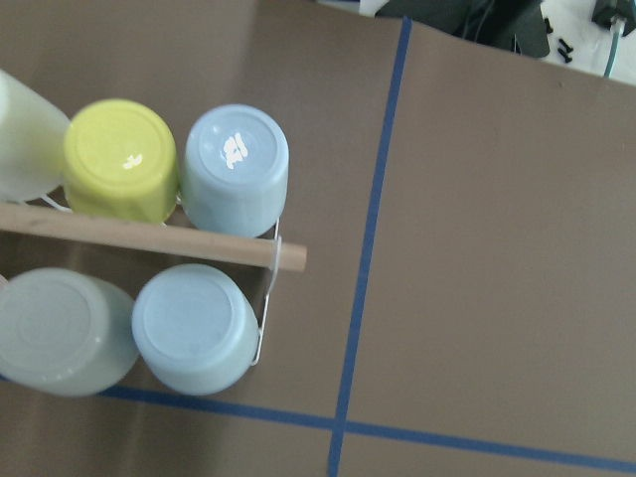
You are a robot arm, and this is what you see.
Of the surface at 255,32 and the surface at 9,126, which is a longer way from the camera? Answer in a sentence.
That would be the surface at 255,32.
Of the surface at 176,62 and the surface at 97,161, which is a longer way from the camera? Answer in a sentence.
That would be the surface at 176,62.
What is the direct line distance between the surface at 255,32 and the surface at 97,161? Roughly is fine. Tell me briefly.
26 cm
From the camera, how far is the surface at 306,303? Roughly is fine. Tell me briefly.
Roughly 40 cm.
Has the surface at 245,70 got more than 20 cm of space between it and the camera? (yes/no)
yes
